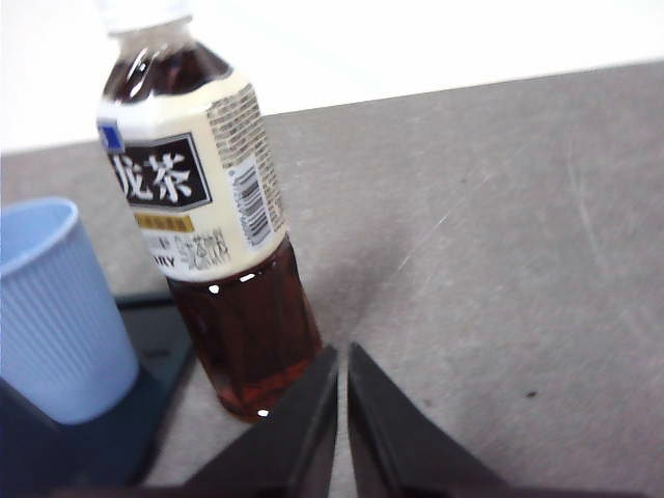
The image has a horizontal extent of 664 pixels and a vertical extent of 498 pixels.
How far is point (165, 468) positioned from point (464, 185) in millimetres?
325

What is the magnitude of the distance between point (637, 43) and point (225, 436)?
27.16 inches

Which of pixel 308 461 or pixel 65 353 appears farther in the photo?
pixel 65 353

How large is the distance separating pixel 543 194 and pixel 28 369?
14.88 inches

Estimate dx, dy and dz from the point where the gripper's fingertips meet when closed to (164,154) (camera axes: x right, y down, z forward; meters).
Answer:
(-0.065, -0.064, 0.048)

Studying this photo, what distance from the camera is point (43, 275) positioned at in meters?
0.221

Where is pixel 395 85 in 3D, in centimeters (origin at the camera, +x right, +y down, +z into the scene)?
(7.9, -23.0, 66.5)

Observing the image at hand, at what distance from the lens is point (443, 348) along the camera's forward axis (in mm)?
274

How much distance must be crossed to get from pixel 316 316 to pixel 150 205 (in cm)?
15.7

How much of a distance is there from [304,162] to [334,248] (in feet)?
0.610

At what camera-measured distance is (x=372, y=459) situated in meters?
0.083

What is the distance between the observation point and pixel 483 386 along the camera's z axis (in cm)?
24.8

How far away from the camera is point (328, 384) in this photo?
9.8cm

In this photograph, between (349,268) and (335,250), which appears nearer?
(349,268)

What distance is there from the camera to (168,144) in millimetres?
170

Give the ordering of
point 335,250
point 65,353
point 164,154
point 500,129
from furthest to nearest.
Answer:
point 500,129 > point 335,250 > point 65,353 > point 164,154

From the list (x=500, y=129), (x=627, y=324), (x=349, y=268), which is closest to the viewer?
(x=627, y=324)

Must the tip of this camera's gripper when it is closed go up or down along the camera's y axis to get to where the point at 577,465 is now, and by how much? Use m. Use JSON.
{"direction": "down", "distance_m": 0.066}

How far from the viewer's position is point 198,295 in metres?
0.210

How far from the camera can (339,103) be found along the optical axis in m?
0.682

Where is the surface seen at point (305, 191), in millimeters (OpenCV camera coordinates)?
(-35, -57, 474)

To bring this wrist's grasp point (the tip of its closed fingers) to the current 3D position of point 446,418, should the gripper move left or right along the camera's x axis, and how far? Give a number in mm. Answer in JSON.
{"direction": "right", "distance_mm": 53}

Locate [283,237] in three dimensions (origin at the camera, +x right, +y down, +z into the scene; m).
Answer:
(-0.026, -0.005, 0.215)

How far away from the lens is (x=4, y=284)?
0.687 feet

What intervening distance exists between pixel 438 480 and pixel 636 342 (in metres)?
0.239

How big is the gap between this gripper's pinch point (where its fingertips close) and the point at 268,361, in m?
0.123
